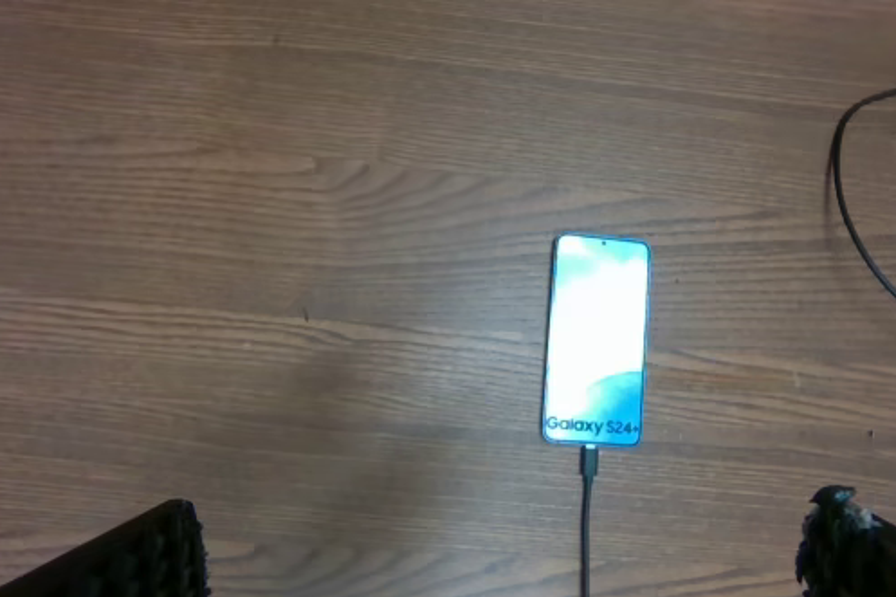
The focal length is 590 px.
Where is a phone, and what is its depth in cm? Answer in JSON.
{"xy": [599, 294], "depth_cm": 44.8}
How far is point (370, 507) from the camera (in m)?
0.42
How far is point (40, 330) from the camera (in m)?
0.41
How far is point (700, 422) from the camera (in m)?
0.45
